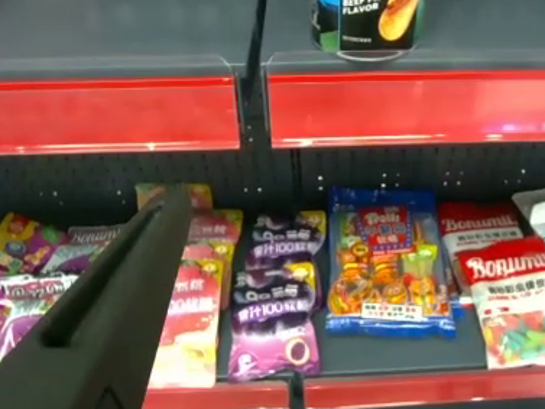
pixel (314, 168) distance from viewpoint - 0.693m.
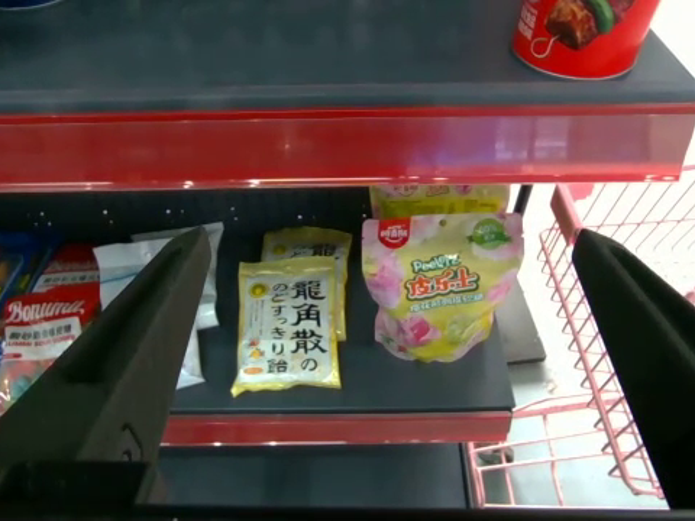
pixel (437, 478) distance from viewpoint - 0.920m.
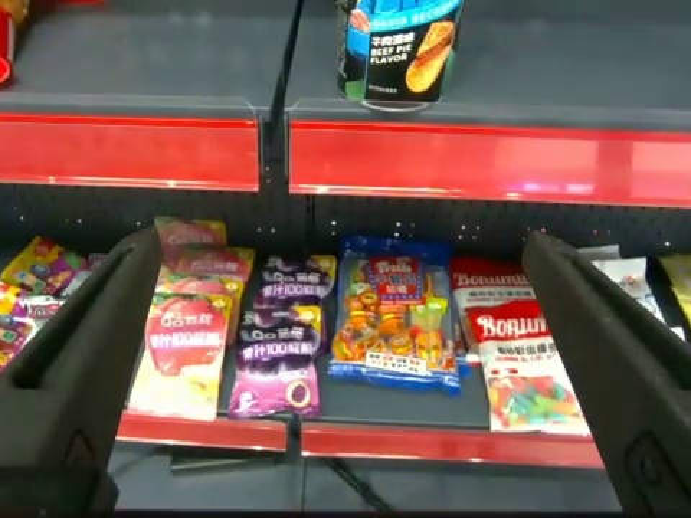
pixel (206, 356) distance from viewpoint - 0.572m.
